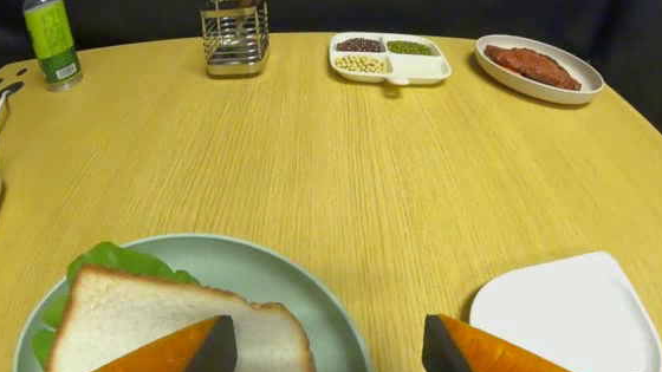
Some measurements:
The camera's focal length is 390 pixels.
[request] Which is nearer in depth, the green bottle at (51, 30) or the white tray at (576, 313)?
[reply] white tray
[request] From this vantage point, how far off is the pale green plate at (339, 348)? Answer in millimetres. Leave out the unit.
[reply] 189
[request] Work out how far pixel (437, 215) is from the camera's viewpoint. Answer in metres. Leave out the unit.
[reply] 0.282
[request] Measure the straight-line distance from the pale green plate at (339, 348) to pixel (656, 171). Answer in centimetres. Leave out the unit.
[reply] 40.3
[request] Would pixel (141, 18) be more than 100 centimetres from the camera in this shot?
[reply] No
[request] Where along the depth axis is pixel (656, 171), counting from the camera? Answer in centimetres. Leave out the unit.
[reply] 32.3
